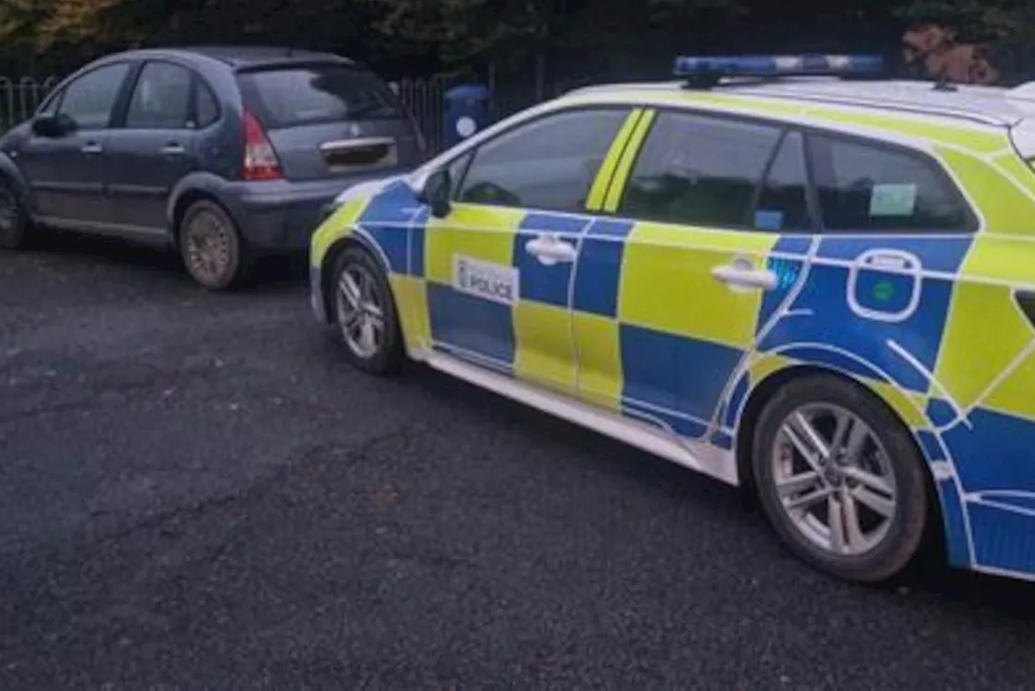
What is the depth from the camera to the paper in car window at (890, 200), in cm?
406.6
